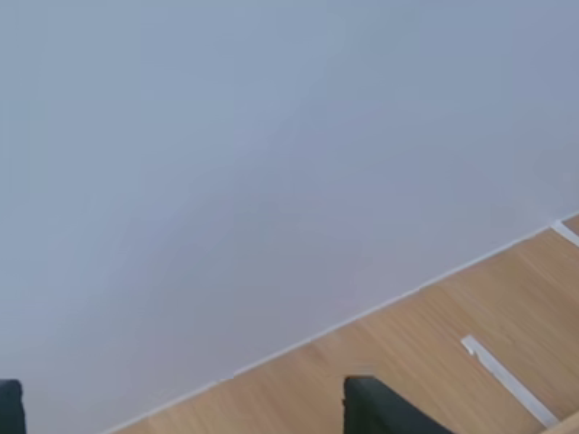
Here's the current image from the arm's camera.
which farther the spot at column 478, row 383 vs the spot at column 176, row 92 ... the spot at column 478, row 383
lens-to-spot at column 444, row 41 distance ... 31.1 cm
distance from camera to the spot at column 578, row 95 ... 42.1 cm
